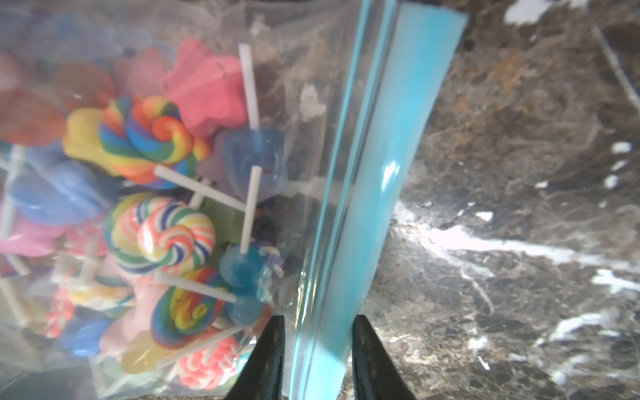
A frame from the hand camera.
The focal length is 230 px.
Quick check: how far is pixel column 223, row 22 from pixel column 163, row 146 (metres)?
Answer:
Pixel column 223, row 22 and pixel column 163, row 146 sit about 0.04 m from each other.
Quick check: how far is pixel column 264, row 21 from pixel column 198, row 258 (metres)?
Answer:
Pixel column 264, row 21 and pixel column 198, row 258 sit about 0.07 m from each other.
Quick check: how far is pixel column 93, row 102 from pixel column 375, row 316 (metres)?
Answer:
Pixel column 93, row 102 and pixel column 375, row 316 sit about 0.12 m from each other.
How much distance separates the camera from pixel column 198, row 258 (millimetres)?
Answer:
The distance from the camera to pixel column 198, row 258 is 72 mm.
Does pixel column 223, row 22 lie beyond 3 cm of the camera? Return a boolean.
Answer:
True
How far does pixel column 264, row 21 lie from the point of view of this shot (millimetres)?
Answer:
Looking through the camera, pixel column 264, row 21 is about 66 mm away.
